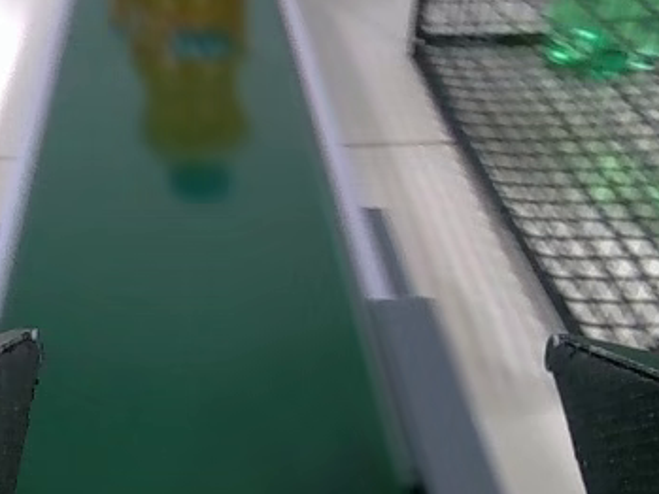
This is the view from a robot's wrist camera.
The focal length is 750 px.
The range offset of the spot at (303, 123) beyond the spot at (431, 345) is 0.087 m.
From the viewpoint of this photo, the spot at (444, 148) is 0.363 m away.
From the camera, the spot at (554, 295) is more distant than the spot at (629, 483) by 0.196 m.
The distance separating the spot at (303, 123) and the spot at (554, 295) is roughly 0.110 m.
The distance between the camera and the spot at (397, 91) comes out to 0.405 m.
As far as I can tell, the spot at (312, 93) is 0.280 m from the camera.
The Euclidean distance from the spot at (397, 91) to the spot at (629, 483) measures 0.336 m.
